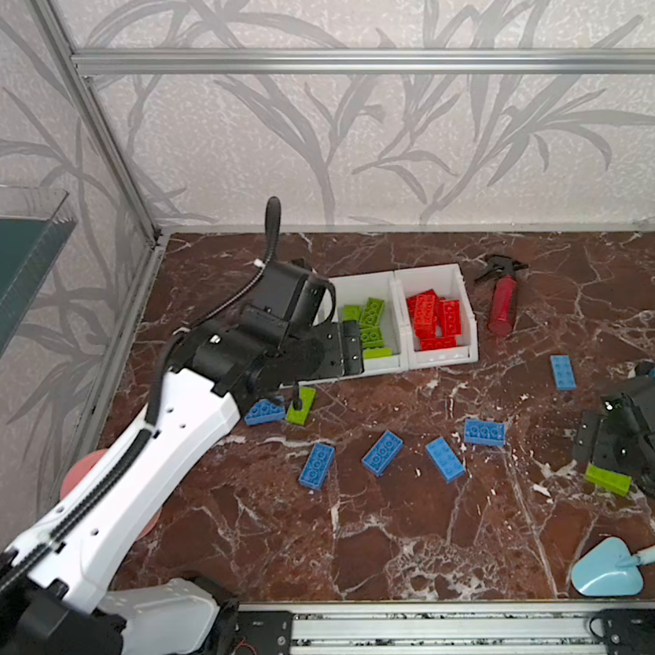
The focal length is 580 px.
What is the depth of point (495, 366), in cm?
102.5
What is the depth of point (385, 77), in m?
1.008
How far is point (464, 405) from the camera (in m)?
0.974
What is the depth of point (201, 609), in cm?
62.0
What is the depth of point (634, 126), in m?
1.088
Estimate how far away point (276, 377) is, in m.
0.547
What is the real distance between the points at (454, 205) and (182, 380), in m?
0.833
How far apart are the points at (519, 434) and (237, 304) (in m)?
0.550
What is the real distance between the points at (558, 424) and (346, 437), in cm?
34.5
